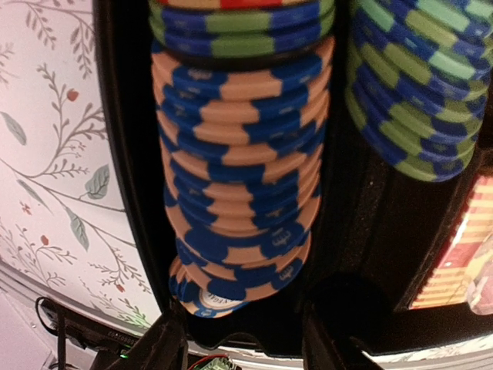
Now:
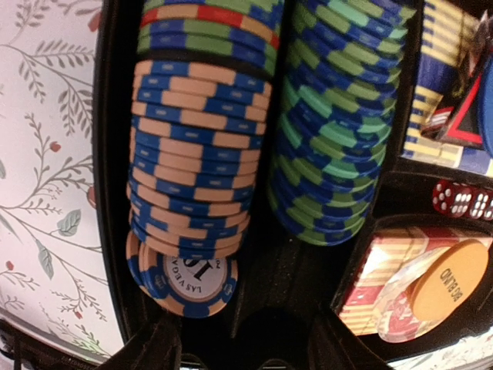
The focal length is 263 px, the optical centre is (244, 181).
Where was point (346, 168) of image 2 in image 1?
[459, 60]
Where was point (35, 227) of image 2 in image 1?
[63, 193]
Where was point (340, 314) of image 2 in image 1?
[429, 280]
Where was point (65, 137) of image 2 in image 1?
[82, 81]
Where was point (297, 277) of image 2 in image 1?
[378, 232]
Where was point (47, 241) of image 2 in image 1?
[77, 208]
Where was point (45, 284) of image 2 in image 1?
[82, 256]
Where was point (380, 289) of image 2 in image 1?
[477, 247]
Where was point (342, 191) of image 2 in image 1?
[456, 96]
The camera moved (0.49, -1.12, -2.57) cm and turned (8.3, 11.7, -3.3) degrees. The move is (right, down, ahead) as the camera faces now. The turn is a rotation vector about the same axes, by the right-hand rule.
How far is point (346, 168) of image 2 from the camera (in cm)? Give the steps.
Match in image 1: (459, 60)
Lens distortion: too large to triangulate
Depth by eye ~ 7.1 cm
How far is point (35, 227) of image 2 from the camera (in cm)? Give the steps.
Match in image 1: (63, 193)
Lens distortion: too large to triangulate
Depth by eye ~ 11.6 cm
